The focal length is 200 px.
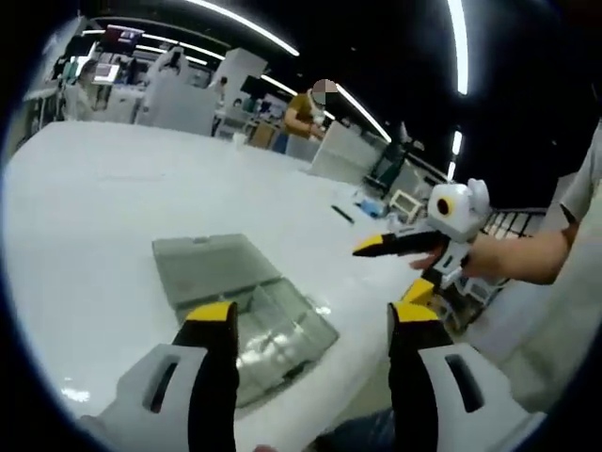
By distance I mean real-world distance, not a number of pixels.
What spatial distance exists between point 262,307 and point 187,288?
0.323 ft

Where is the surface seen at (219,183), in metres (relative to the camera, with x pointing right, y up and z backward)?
(-0.262, 0.104, -0.537)

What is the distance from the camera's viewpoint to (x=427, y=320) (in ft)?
0.248

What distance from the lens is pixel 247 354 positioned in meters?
0.188

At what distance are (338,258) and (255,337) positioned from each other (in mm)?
311

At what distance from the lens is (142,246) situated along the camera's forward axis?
0.743ft

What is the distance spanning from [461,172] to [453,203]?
18.796 ft

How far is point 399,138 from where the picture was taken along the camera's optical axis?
6.690 ft

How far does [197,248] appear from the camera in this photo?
0.895ft

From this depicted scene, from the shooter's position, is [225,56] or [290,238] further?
[225,56]

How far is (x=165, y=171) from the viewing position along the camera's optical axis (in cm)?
43.3

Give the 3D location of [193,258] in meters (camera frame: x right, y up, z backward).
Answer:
(-0.169, -0.058, -0.253)

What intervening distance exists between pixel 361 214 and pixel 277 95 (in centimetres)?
460.5

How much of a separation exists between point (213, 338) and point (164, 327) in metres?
0.171

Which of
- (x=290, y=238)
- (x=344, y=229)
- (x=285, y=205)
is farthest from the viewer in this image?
(x=344, y=229)

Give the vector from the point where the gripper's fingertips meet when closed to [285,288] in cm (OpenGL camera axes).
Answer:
(-3.1, -4.7, -14.3)

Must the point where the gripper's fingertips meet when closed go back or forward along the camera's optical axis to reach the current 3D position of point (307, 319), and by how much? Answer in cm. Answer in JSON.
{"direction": "forward", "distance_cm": 11.8}

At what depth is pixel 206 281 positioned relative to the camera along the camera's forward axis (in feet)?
0.758

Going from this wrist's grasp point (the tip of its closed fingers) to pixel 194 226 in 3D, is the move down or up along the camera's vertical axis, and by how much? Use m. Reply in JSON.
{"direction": "up", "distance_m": 0.036}

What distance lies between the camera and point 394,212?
124.4 centimetres

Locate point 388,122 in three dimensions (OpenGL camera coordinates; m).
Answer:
(2.118, 2.587, -4.671)

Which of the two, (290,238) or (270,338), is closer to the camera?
(270,338)

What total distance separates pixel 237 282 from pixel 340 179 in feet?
4.473

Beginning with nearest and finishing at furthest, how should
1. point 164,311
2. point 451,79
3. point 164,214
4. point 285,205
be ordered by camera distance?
point 164,311, point 164,214, point 285,205, point 451,79

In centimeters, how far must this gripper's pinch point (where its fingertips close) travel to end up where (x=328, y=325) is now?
14.3

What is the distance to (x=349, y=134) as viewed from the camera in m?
1.274

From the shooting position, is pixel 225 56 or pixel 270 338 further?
pixel 225 56
